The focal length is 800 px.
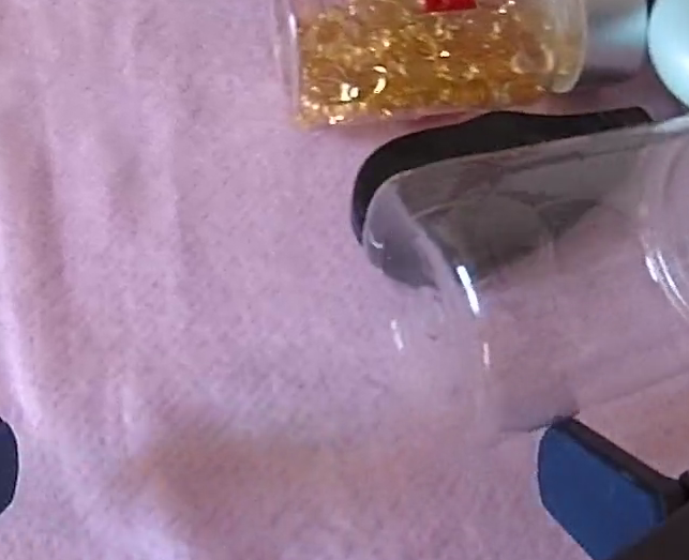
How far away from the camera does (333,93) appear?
0.19 metres

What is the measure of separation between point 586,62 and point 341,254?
2.97 inches

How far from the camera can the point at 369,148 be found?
0.671 ft

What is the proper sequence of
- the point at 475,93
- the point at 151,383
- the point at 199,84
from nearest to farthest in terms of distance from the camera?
the point at 151,383 → the point at 475,93 → the point at 199,84

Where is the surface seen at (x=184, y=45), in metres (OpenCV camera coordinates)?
(-0.045, -0.067, 0.220)

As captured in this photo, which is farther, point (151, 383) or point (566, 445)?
point (151, 383)

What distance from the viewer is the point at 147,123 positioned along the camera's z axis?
205mm

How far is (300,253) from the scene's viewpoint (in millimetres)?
188

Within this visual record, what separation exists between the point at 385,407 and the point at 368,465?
0.01 m

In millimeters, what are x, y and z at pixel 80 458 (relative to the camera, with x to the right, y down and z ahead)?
(-55, 38, 160)

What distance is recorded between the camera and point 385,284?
0.607ft

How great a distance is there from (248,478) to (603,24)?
132mm

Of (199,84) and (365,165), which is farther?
(199,84)

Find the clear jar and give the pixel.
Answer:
(600,267)

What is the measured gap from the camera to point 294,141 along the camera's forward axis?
0.20 meters

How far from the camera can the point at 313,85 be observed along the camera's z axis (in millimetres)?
187

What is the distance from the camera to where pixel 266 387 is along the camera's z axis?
0.17 metres
